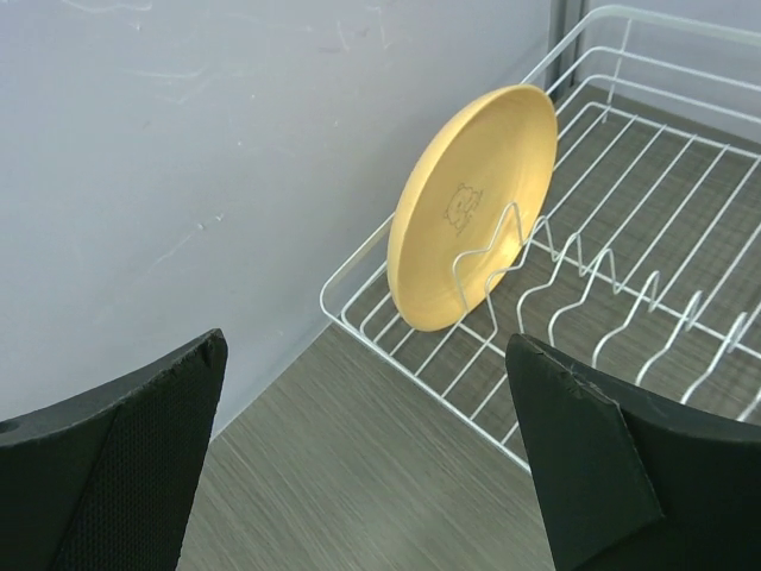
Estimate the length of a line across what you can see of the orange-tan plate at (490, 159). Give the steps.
True size ~ 18.5 cm
Edge pixels: (410, 324), (529, 84)
Apparent size = sqrt((529 - 410)**2 + (324 - 84)**2) = 268 px
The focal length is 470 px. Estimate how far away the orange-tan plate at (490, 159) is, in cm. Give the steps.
Depth = focal length * true size / apparent size = 470 * 18.5 / 268 = 32.4 cm
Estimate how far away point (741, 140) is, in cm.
44.8
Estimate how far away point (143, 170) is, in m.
0.288
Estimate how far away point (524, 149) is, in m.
0.374
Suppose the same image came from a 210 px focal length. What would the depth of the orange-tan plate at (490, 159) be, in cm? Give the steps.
Depth = focal length * true size / apparent size = 210 * 18.5 / 268 = 14.5 cm
